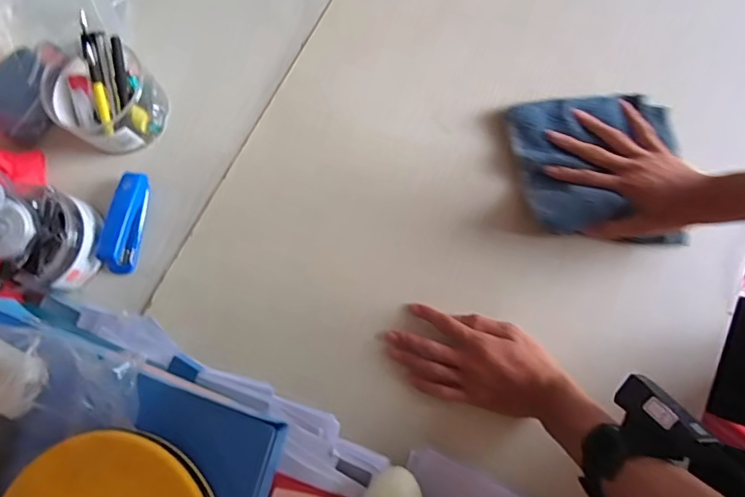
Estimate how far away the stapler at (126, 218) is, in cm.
57.7
